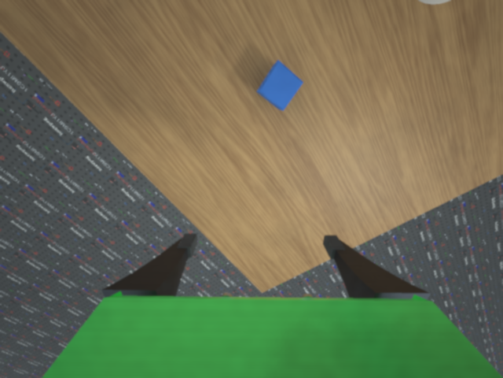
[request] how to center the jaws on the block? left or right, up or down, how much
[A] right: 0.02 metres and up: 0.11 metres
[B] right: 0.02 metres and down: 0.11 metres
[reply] [A]
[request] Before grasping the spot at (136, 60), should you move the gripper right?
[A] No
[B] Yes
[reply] [A]
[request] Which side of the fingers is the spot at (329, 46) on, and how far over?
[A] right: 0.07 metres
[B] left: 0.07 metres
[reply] [A]
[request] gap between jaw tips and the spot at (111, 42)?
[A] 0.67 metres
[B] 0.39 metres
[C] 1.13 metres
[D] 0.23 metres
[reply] [D]
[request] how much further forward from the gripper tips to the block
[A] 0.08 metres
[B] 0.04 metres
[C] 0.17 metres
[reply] [A]
